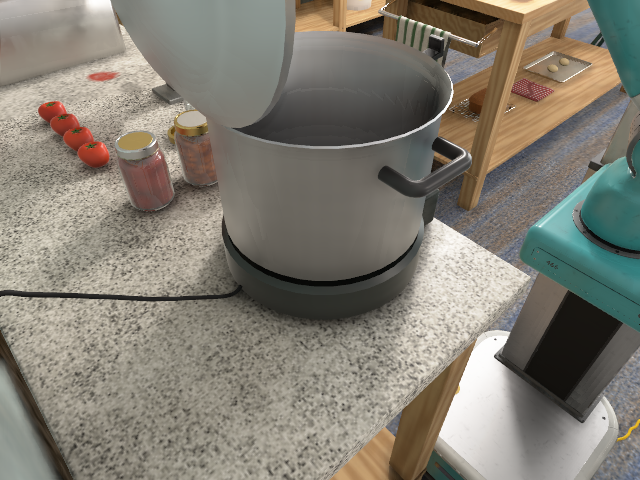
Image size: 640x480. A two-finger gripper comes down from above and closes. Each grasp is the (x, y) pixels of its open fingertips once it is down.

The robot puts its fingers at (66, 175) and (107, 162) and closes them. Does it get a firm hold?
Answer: No

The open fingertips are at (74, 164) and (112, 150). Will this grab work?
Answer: Yes

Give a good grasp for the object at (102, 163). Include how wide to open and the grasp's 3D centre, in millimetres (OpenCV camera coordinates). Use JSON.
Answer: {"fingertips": [[75, 165], [115, 154]], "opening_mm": 76, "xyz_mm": [-448, -160, 945]}

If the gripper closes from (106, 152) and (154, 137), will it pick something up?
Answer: No

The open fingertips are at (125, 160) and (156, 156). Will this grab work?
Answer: No

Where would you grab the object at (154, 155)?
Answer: [[113, 163], [167, 151]]

